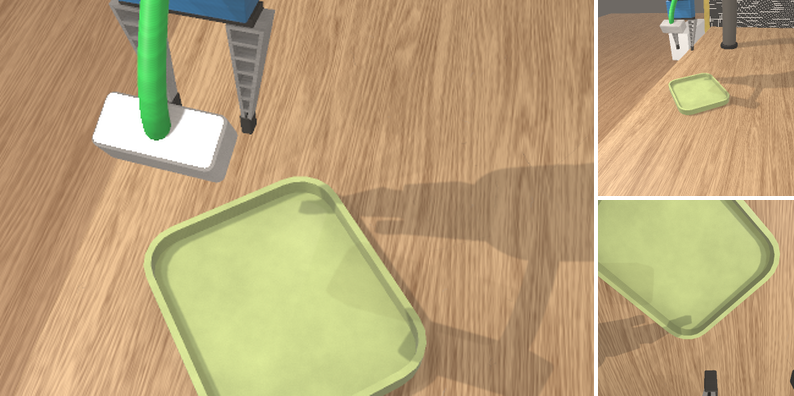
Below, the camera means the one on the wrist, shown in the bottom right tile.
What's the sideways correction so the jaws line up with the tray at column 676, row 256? 6.8 centimetres left
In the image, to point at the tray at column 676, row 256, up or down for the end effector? up
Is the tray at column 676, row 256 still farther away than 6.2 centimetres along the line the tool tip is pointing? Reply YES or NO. YES
